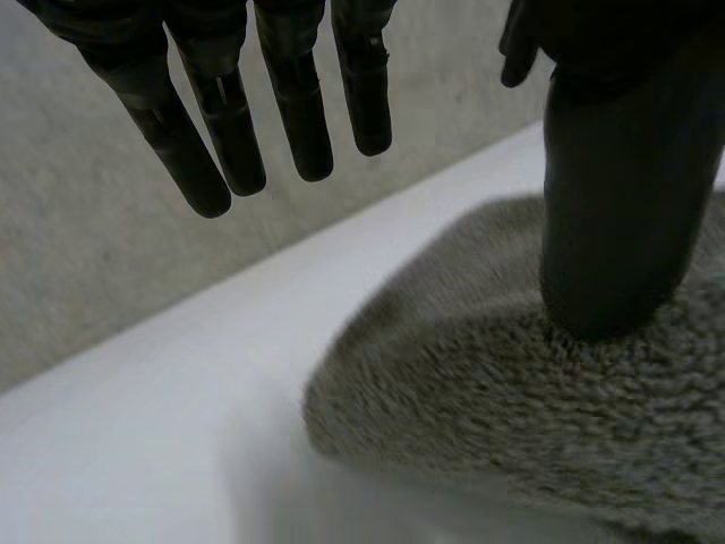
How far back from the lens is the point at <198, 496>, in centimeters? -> 23.1
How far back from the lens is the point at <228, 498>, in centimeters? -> 22.4
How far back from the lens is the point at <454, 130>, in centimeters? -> 79.8
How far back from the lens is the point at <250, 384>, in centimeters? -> 32.5
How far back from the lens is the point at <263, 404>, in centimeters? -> 29.4
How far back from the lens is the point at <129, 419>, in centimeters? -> 34.3
